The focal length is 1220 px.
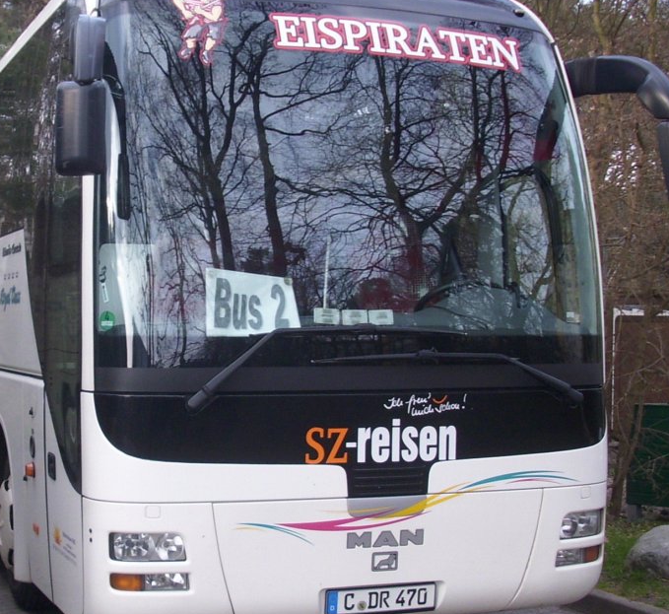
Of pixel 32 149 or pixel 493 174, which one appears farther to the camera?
pixel 32 149

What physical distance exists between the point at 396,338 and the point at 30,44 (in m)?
3.61

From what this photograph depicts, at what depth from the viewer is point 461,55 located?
6.44 m

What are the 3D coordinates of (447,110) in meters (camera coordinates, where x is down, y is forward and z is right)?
(-1.02, 6.32, 0.59)

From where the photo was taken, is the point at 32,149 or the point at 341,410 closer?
the point at 341,410

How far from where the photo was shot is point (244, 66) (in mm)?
5992

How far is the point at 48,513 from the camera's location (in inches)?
258

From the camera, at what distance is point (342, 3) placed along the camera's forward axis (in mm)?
6312

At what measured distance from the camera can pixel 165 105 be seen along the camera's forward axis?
584cm

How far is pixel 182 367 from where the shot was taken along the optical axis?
5635mm

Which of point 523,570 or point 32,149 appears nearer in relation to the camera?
point 523,570

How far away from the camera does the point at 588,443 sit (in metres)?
6.46

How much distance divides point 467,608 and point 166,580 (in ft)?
5.10

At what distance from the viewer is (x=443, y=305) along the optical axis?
6.02m

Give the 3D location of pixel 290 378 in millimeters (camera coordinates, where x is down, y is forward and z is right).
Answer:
(339, 5743, -209)

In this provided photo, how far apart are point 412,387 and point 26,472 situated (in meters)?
2.55

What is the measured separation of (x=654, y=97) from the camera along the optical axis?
21.4ft

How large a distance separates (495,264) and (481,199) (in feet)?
1.15

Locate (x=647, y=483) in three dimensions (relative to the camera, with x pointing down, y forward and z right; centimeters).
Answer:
(180, 1249, 321)

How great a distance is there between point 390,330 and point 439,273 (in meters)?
0.40

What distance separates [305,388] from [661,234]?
6.29 metres
